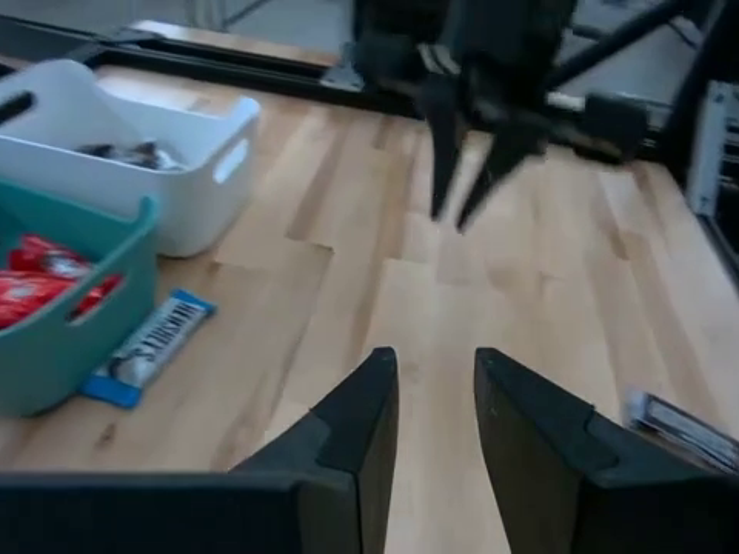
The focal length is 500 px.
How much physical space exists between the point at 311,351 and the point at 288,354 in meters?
0.015

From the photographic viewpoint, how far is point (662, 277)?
17.15 inches

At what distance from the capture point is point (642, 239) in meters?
0.477

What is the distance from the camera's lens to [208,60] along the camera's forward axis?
2.148 feet

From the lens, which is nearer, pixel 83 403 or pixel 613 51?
pixel 83 403

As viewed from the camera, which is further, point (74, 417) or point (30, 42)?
point (30, 42)

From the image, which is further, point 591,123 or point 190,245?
point 190,245

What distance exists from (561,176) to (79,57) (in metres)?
0.585

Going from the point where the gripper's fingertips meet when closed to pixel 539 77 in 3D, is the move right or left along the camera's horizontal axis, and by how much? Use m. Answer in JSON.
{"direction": "right", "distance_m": 0.085}

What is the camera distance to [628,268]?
0.441 metres

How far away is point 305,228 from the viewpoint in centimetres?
43.6

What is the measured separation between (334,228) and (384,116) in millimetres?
244

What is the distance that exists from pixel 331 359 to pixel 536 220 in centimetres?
26.6

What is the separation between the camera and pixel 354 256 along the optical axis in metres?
0.416

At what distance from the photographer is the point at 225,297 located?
1.203 ft

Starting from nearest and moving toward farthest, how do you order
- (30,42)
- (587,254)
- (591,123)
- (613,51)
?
(591,123)
(587,254)
(613,51)
(30,42)

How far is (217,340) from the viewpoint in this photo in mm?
335

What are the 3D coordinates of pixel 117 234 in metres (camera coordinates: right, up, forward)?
(-0.170, 0.029, 0.345)

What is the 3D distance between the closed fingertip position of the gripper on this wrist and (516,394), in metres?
0.030

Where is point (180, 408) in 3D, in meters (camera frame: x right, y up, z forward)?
(-0.110, -0.077, 0.296)

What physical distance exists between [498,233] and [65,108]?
0.404 meters

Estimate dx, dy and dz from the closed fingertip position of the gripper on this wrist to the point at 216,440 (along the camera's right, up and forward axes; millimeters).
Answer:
(-101, -72, 174)

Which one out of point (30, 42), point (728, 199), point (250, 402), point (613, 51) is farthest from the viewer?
point (30, 42)

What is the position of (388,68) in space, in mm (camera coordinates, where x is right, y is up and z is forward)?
(13, 133, 319)

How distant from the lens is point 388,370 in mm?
92

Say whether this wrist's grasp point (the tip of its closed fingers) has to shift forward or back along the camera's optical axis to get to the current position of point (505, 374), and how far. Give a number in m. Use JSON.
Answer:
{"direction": "back", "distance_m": 0.019}

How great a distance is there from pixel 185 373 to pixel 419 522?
0.166 m
